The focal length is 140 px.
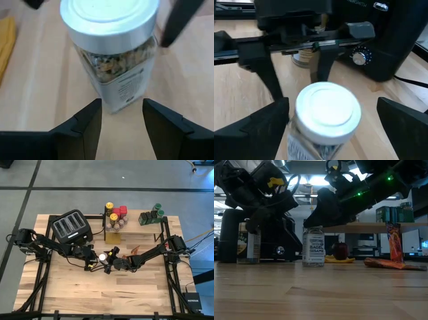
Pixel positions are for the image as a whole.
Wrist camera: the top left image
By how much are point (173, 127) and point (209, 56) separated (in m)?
0.15

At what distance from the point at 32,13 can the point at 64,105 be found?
0.587 ft

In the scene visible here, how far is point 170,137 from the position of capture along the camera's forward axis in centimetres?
6.6

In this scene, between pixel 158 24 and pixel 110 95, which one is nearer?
pixel 110 95

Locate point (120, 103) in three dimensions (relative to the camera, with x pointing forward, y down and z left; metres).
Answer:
(0.132, 0.022, -0.012)

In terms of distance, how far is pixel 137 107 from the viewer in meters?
0.15

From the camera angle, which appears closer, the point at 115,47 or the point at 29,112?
the point at 115,47

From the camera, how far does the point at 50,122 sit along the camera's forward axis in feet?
0.49

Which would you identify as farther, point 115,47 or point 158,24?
point 158,24

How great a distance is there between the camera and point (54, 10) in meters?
0.24

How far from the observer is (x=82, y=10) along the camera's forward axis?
0.06 meters

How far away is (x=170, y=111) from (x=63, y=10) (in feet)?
0.25

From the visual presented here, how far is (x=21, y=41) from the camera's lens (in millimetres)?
210

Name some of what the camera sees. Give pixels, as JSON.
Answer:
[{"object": "clear glass jar", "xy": [113, 67]}]

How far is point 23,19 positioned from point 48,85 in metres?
0.14

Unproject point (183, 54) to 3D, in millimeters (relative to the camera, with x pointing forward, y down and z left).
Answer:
(173, -31, -92)

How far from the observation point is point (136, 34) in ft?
0.20

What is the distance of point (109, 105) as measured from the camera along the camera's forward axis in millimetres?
127
